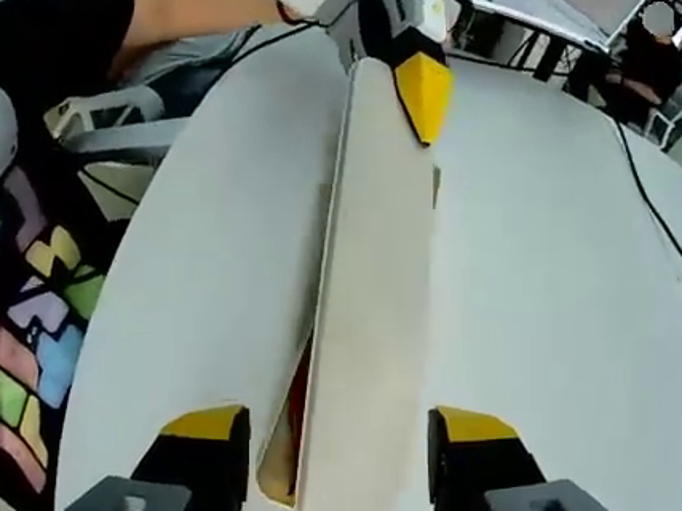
Q1. Estimate, in the real 3D scene, the distance from the point at <510, 75> to the point at <358, 241>. (Unit: centimetres) Tell me briefly.
A1. 45.5 cm

Q2. Is it the case that the point at <358, 241> is closer to the camera than the point at <499, 233>?
A2. Yes.

Q3. Would the point at <580, 294> be farther from the viewpoint than the point at <334, 470>?
A3. Yes.

Q4. Please compare the point at <510, 75> and the point at <165, 275> and say which is nearer to the camera. Answer in a sentence.
A4. The point at <165, 275> is the nearer one.

Q5. How far is it from the point at <499, 233> over to the point at <416, 444> (centimetres)? Answer in a sentence.
A5. My estimate is 17.0 cm.

Q6. Can you estimate how far the point at <580, 294> is from the point at <165, 275> (centimetres)? Answer in a sentence.
A6. That's roughly 31.6 cm.

Q7. Distance of the point at <416, 444> from the lens (centimetres)? Tell me briefly.
A7. About 16.4 cm.

